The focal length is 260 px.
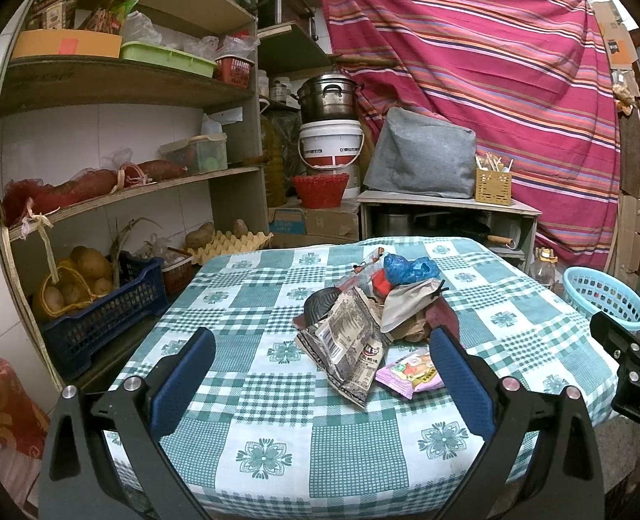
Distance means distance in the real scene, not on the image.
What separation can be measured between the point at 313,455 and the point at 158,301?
52.2 centimetres

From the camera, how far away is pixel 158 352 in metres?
0.303

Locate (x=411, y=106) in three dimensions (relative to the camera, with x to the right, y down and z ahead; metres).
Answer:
(0.446, -0.750, 1.065)

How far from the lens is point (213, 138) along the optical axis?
2.212 ft

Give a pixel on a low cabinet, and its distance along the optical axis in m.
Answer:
(448, 215), 1.128 m

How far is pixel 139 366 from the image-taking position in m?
0.271

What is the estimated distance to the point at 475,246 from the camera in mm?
596

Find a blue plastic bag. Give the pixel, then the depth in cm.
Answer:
[406,268], 34.1 cm

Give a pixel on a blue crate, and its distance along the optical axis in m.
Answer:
(100, 308), 0.372 m

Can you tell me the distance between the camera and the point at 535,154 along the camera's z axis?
0.920 meters

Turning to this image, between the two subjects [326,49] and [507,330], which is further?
[326,49]

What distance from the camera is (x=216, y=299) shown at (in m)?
0.447

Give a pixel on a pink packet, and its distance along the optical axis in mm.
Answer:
(410, 372), 226 mm

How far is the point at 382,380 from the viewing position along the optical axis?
0.235 m

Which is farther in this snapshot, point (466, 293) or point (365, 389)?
point (466, 293)

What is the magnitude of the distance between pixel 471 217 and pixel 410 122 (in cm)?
52.1

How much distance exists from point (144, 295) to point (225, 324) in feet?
0.906

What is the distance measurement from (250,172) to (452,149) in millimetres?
795

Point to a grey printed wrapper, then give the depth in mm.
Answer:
(350,347), 248 mm

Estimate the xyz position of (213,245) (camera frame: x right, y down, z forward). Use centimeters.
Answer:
(-39.0, -5.2, 90.0)

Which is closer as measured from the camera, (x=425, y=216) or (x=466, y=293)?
(x=466, y=293)

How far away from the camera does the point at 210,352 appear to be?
0.335 ft

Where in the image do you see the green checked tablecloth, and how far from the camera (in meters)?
[278, 410], 0.229 meters
